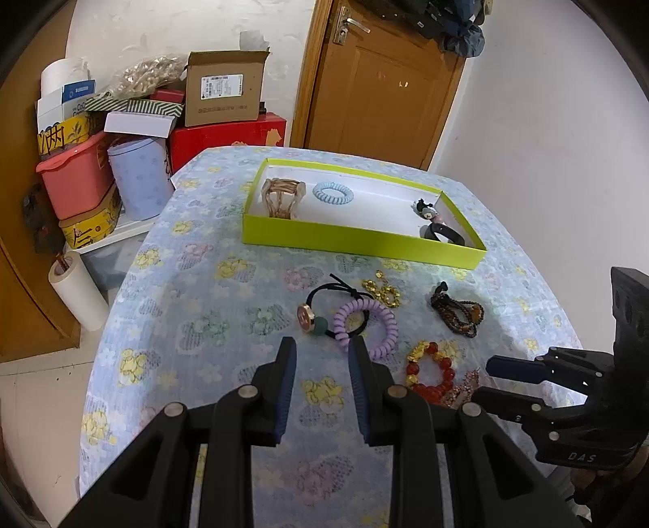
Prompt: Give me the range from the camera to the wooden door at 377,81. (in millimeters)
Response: Close to 829 mm.

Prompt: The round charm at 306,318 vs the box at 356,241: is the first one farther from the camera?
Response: No

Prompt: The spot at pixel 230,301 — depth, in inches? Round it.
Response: Roughly 7 in from the viewpoint.

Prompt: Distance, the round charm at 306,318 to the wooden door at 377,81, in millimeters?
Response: Approximately 1139 mm.

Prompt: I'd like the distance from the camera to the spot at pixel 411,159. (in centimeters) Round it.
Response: 128 cm from the camera.

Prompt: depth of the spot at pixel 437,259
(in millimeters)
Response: Roughly 259 mm.

